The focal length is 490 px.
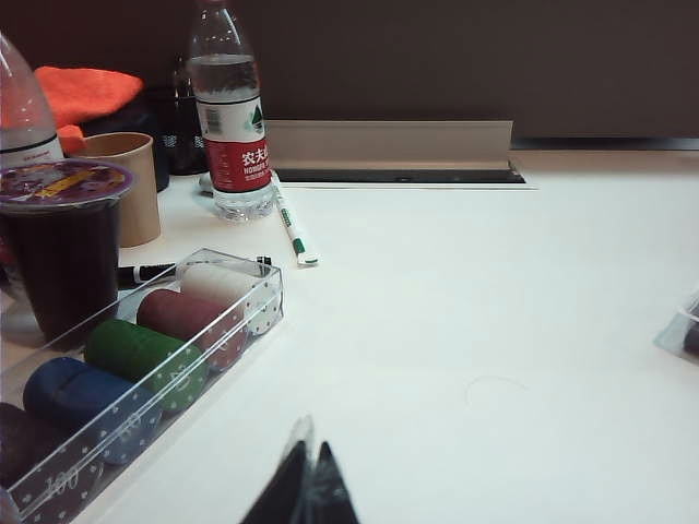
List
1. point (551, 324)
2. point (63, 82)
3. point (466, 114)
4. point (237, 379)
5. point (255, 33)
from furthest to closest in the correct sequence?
point (466, 114) > point (255, 33) > point (63, 82) > point (551, 324) > point (237, 379)

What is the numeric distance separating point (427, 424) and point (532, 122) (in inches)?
21.46

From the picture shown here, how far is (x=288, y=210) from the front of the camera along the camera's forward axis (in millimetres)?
538

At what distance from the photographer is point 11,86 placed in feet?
1.093

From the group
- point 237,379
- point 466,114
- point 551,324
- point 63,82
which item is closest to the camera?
point 237,379

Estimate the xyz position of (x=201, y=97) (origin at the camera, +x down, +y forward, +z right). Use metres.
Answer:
(-0.155, 0.466, -0.147)

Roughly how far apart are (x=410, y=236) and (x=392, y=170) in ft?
0.636

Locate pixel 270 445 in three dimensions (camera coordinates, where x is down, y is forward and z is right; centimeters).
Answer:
(10.2, 27.7, -4.9)

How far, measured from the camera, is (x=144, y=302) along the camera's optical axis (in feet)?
1.083

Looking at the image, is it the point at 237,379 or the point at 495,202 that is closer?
the point at 237,379

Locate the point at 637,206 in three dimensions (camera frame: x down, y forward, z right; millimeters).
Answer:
(-63, 557, 311)

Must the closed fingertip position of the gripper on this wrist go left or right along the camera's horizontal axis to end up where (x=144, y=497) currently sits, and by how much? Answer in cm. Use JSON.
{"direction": "left", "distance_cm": 9.9}

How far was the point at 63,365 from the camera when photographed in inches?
10.90

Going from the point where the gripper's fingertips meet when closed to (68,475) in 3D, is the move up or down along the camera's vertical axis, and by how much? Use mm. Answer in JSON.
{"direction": "down", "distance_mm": 62}

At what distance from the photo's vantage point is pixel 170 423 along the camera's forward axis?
0.950 ft

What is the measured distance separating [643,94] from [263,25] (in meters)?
0.517

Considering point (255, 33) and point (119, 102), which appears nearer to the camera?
point (119, 102)

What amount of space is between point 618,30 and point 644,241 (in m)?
0.321

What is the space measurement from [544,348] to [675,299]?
5.39 inches

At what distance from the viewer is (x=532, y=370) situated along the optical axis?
0.328 m

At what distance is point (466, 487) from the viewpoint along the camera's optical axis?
254 mm

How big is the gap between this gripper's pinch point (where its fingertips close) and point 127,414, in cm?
20.1

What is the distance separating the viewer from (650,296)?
15.86 inches

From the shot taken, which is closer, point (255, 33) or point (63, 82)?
point (63, 82)

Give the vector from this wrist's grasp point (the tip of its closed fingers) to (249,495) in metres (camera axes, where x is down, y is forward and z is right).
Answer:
(0.079, 0.157, -0.046)

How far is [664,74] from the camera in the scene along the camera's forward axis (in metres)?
0.663

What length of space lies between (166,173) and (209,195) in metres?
0.071
